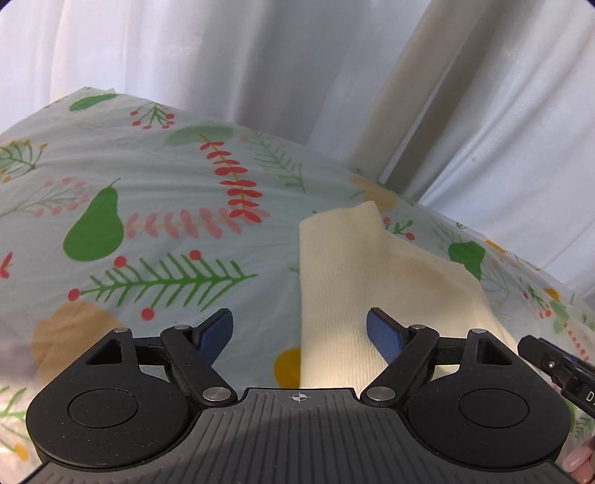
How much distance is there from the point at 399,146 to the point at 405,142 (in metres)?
0.011

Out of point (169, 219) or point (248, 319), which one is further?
point (169, 219)

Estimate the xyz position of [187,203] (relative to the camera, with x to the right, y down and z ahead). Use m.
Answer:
(-0.100, -0.038, 0.236)

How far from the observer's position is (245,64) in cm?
31.7

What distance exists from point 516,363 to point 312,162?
30.5 centimetres

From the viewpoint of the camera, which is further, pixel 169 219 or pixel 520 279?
pixel 520 279

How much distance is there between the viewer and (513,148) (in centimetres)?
29.0

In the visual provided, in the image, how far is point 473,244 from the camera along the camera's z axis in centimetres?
32.9

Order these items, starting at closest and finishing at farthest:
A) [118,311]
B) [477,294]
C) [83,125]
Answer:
[118,311]
[477,294]
[83,125]

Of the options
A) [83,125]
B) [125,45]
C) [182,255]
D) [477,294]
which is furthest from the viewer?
[125,45]

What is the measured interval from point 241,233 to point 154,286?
0.086 metres

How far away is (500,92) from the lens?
0.807ft

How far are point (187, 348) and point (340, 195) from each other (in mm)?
252

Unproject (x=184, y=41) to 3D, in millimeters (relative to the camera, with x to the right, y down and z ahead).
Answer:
(-166, -297, 298)

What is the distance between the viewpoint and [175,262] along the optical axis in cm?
19.6

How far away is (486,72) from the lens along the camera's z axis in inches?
9.28

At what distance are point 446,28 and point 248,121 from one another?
29.7 centimetres

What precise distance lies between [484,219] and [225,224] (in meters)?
0.407

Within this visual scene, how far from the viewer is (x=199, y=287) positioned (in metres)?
0.190

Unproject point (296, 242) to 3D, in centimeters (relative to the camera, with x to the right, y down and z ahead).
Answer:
(-0.1, -0.3, 24.4)

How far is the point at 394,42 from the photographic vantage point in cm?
24.6

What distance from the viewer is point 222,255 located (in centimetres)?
21.3

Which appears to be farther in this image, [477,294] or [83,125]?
[83,125]
